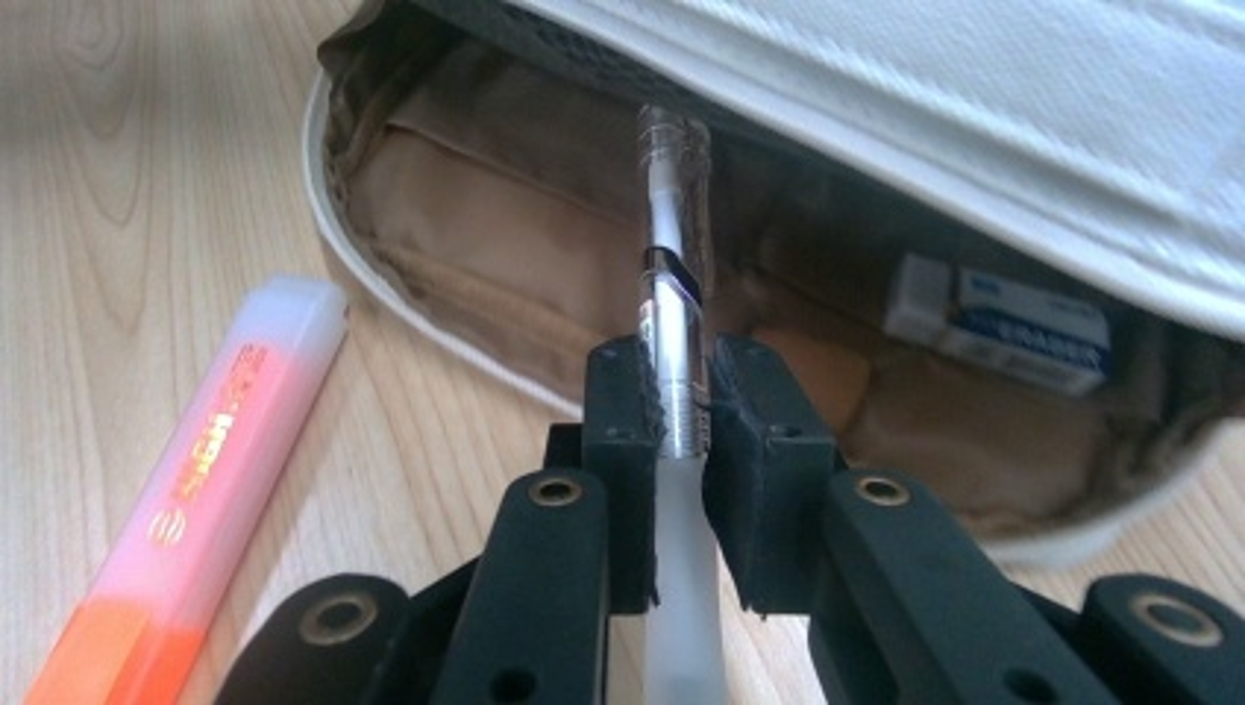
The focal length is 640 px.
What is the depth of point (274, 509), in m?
0.15
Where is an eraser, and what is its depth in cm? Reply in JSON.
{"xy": [996, 324], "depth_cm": 13.5}
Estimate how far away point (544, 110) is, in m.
0.18
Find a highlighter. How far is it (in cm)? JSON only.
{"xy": [189, 486], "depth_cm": 13.6}
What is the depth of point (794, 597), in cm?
7.0
